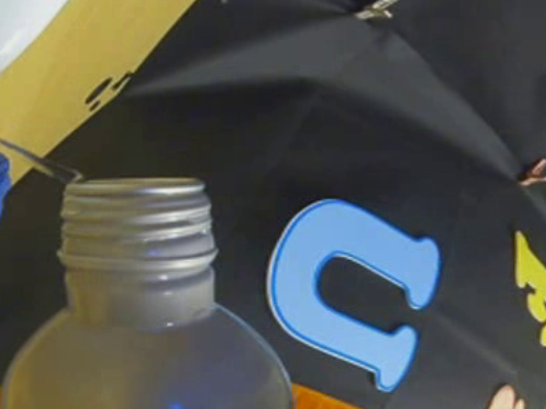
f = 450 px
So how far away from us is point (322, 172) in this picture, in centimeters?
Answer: It's 61.0 cm away.
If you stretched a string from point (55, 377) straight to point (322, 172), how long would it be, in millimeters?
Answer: It comes to 556 mm.
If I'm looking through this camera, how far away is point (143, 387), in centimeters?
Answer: The depth is 7.3 cm.
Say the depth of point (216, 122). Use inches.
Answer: Looks like 24.0 in.
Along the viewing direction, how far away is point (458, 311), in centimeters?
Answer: That's 63.7 cm.
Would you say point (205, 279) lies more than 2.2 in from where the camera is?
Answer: Yep.
